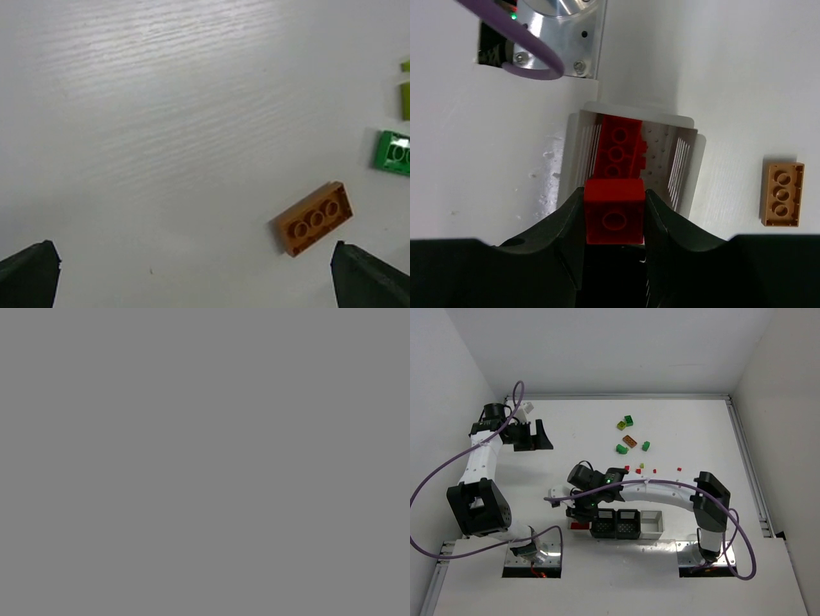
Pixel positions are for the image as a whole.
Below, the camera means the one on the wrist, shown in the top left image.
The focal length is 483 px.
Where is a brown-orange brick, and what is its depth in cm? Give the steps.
Location: (315, 217)
Edge pixels: (277, 242), (347, 196)
Apparent size = sqrt((347 - 277)^2 + (242 - 196)^2) = 84 px
Actual size: about 6.8 cm
Distance = focal length * actual size / apparent size = 483 * 6.8 / 84 = 39.1 cm
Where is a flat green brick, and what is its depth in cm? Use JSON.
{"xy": [407, 153], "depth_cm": 40.4}
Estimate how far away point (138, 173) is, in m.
0.314
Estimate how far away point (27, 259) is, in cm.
13.0
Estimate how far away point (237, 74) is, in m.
0.331
